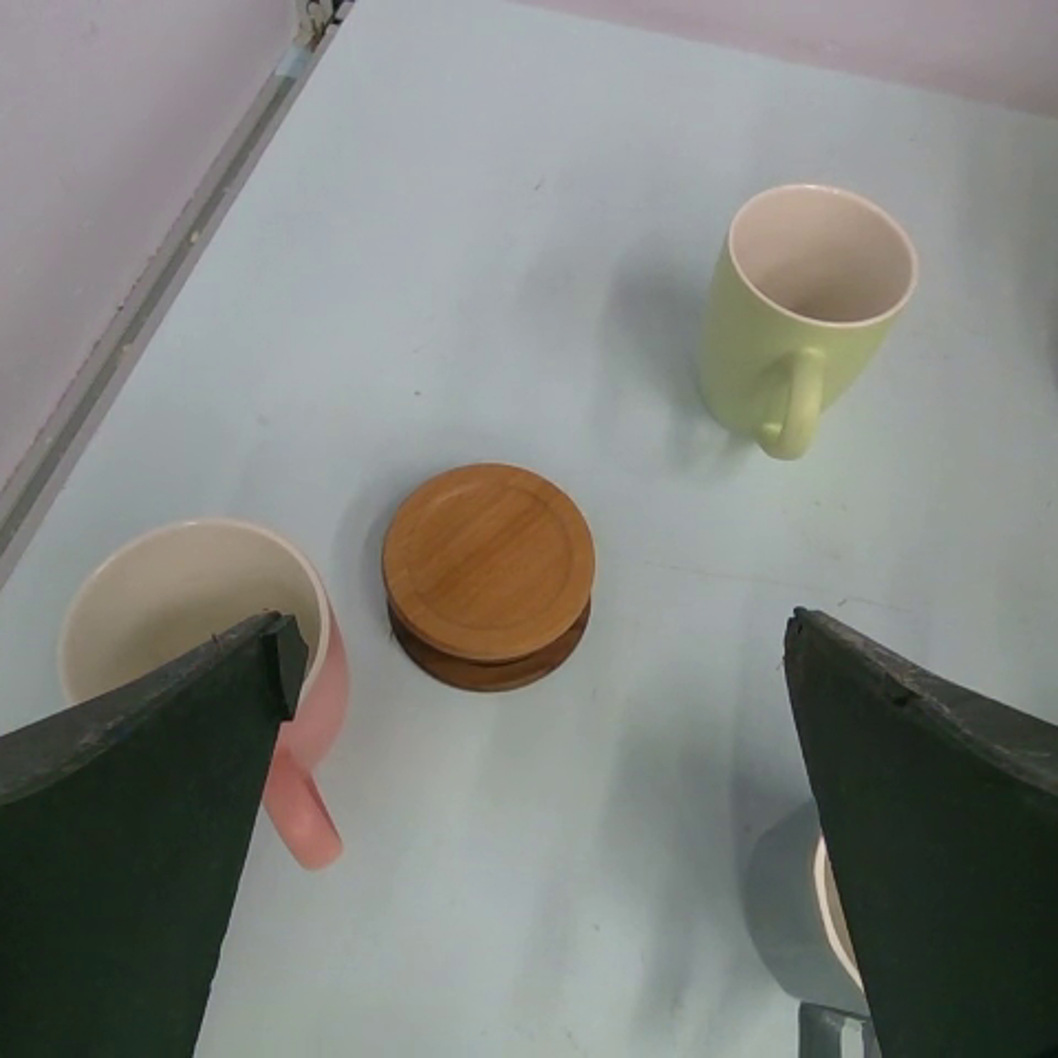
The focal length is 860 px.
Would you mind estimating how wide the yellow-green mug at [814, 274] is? 7.6 centimetres or so.
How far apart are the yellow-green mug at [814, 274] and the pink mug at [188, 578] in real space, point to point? Roughly 30.2 centimetres in a straight line.
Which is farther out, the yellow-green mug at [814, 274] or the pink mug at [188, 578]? The yellow-green mug, by depth.
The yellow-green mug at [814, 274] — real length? close to 11.5 centimetres
